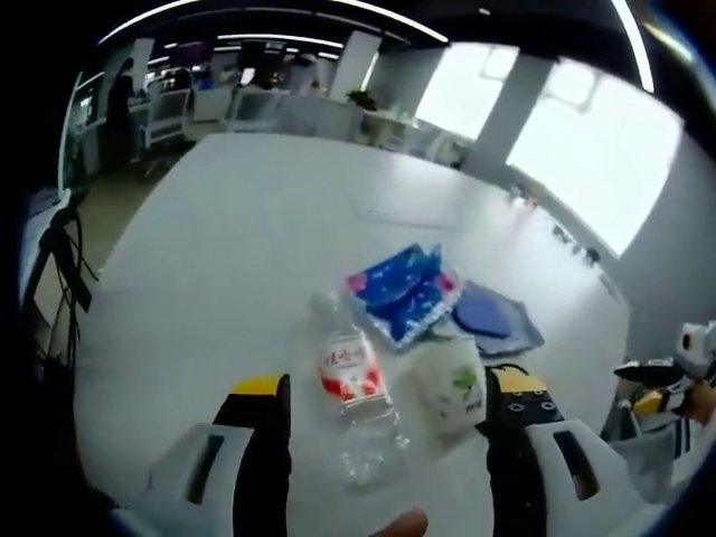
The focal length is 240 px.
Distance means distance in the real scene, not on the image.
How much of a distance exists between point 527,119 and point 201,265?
126.90 inches

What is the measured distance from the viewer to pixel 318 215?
39.9 cm

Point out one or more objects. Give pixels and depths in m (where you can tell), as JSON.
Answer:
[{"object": "clear plastic bottle", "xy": [355, 386]}, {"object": "blue printed pack", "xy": [403, 293], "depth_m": 0.268}, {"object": "small white packet", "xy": [451, 383], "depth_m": 0.184}]

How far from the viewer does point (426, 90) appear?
332.2cm

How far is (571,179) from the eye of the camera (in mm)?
1737

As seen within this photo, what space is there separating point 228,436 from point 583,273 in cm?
125.0

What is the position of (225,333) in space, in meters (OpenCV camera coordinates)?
(-0.156, 0.059, 0.197)

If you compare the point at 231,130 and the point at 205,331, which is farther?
the point at 231,130

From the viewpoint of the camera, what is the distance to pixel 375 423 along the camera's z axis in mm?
187

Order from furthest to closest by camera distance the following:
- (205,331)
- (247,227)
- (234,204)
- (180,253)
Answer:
1. (234,204)
2. (247,227)
3. (180,253)
4. (205,331)

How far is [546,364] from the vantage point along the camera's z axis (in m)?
0.312

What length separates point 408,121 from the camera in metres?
2.757

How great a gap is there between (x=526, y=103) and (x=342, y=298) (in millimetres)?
3231

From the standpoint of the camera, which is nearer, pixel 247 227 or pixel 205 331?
pixel 205 331

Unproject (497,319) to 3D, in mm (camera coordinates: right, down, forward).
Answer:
(181, 69, 334)

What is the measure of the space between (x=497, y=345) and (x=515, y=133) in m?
2.996

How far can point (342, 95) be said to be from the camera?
4.041 metres

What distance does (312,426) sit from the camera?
0.168 meters
